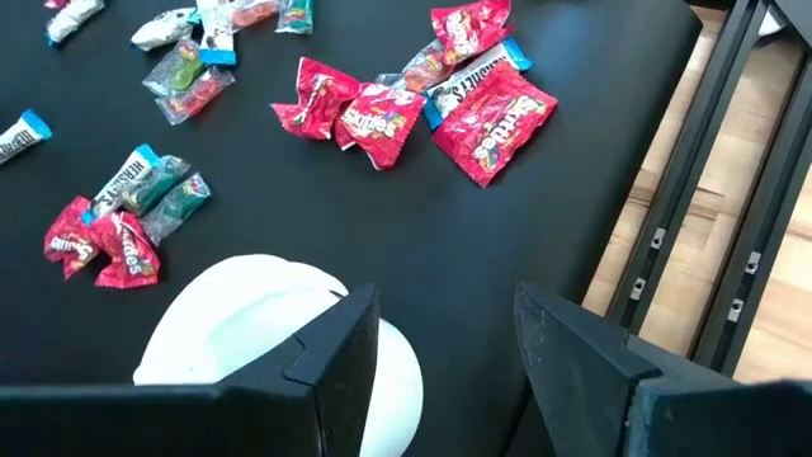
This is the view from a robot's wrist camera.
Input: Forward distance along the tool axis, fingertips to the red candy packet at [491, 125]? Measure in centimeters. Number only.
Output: 22.5
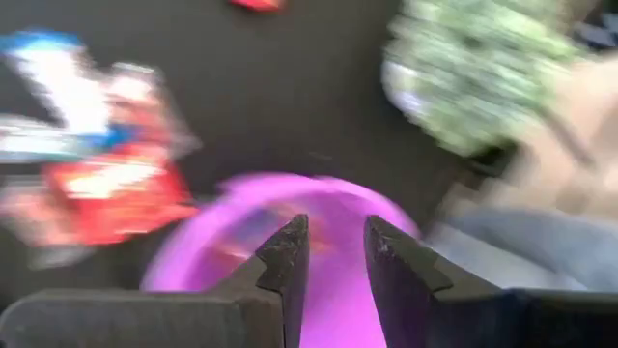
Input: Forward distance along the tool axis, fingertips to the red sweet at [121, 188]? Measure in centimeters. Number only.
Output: 14.8
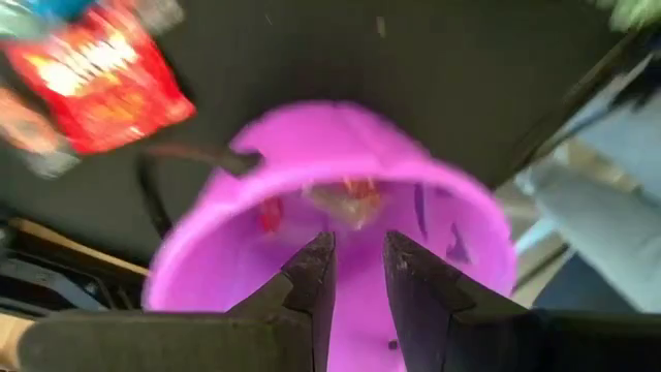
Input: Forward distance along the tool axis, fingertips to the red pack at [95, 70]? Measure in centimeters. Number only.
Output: 12.0
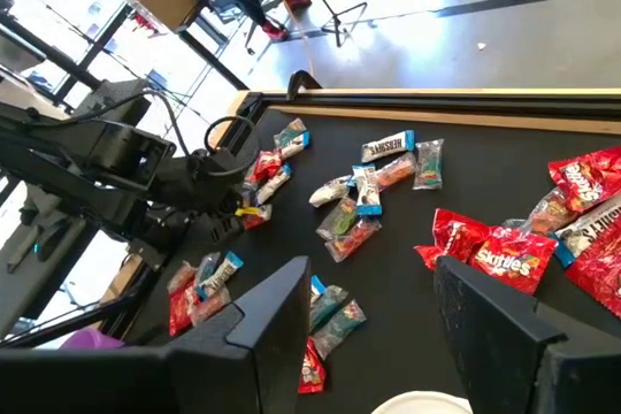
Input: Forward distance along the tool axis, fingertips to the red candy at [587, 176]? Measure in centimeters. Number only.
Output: 24.6
